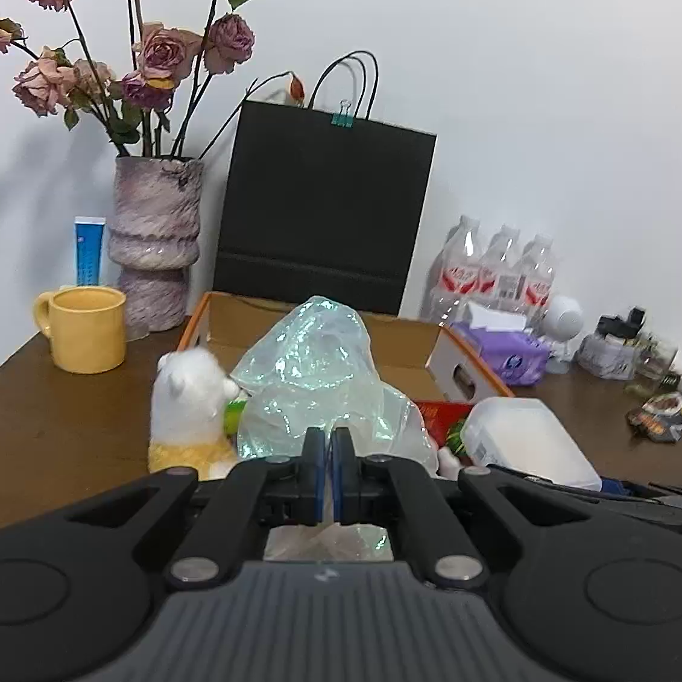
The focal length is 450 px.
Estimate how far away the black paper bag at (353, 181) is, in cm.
57.7
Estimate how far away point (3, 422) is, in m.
0.345
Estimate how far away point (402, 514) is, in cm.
7.7
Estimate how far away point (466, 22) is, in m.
0.584
